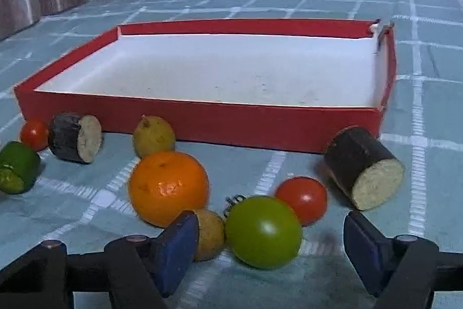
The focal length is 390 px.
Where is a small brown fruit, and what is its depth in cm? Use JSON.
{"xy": [211, 224], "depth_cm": 16.9}
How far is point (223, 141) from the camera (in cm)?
25.7
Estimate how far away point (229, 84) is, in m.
0.34
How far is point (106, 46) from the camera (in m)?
0.43
